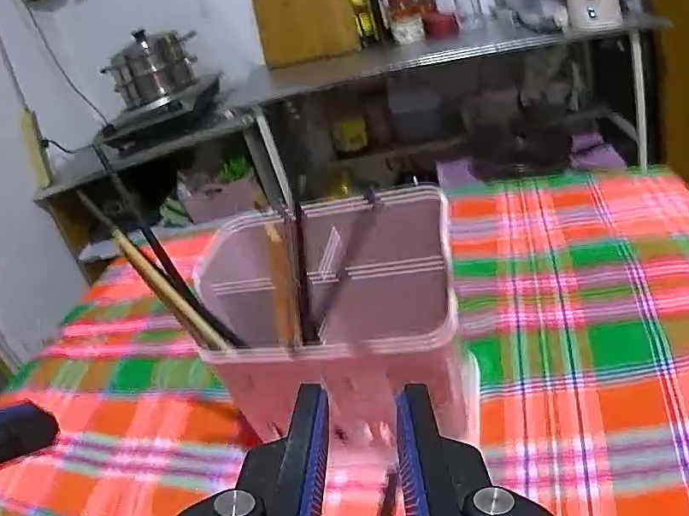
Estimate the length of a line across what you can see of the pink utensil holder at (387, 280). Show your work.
Actual span ≈ 14.8 cm
Edge pixels: (316, 203), (340, 439)
Span in the image = √((340 − 316)² + (439 − 203)²) = 237 px
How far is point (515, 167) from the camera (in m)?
1.38
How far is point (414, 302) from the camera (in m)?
0.30
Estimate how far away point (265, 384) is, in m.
0.29
